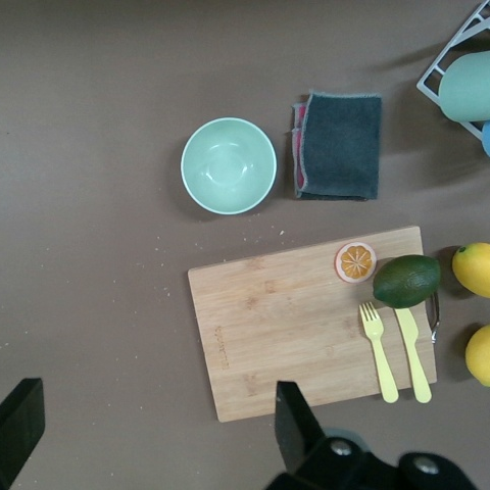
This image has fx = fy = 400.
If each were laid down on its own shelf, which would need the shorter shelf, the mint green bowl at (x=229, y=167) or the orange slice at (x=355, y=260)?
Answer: The orange slice
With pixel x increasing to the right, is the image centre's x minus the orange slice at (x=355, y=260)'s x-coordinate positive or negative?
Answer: Negative
